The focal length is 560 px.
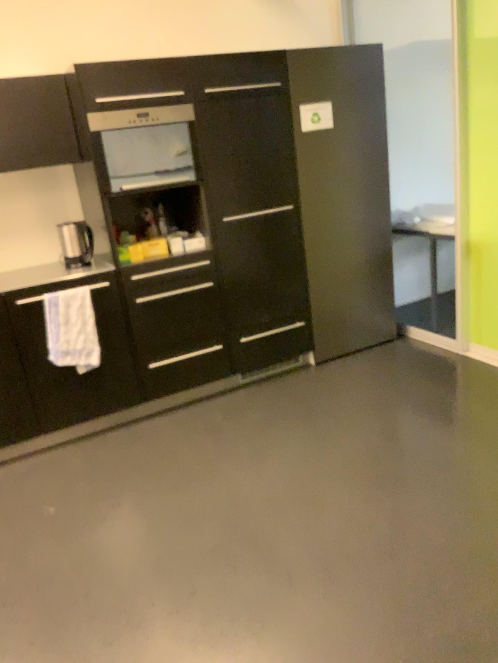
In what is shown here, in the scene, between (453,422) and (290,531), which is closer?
(290,531)

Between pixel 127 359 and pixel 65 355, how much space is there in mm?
347

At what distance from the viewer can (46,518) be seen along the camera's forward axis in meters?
2.42

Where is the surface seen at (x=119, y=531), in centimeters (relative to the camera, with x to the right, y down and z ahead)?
(-52, 84, 227)

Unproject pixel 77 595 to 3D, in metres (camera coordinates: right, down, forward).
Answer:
(-0.59, 0.95, 1.96)

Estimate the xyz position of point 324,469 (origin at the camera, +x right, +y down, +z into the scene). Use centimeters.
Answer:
(34, 65, 253)

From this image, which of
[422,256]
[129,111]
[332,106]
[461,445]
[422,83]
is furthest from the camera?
[422,256]

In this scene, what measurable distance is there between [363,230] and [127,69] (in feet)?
5.57

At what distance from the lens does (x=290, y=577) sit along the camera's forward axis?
1.91 m

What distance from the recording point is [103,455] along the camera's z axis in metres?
2.89

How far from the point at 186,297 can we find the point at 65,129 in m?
1.08

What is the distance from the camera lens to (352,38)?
3959 mm

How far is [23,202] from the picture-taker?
3.21m

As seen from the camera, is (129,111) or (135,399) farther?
(135,399)

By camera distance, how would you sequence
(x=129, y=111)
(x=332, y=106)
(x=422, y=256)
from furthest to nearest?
(x=422, y=256) → (x=332, y=106) → (x=129, y=111)

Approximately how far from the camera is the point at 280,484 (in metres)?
2.45

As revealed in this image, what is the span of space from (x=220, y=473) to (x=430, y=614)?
1138mm

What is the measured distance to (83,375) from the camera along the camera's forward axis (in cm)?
297

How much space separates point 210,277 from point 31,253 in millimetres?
1080

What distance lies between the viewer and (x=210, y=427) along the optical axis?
306 centimetres

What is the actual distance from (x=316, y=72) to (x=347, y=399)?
6.12ft

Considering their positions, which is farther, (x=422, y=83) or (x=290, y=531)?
(x=422, y=83)

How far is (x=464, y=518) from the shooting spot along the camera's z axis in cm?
210
